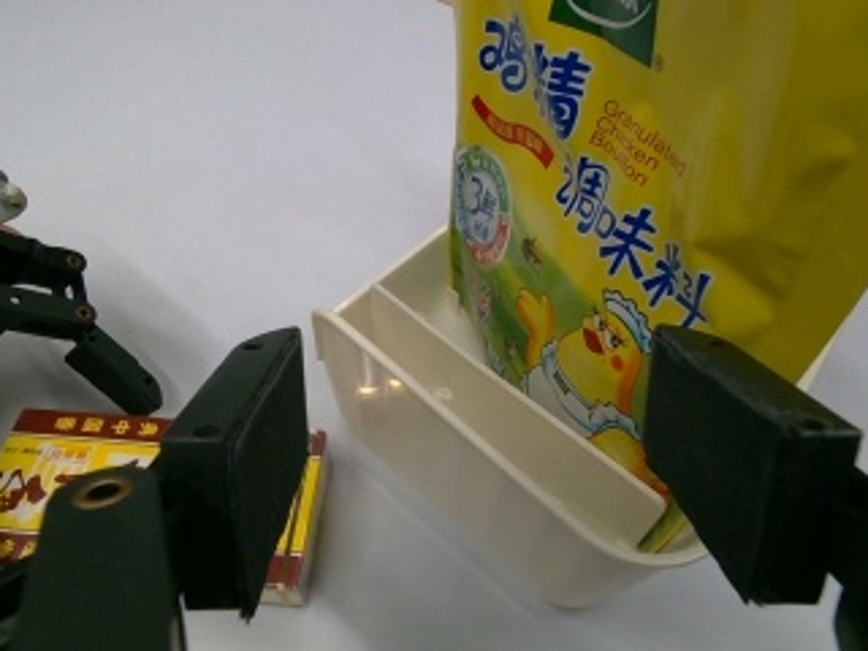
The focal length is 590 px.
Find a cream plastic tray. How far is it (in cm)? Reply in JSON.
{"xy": [516, 478], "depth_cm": 14.6}
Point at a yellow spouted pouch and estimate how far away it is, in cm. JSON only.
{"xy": [712, 142], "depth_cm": 11.0}
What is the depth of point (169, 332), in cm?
28.3
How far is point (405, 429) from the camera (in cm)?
19.1
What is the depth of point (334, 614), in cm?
20.9
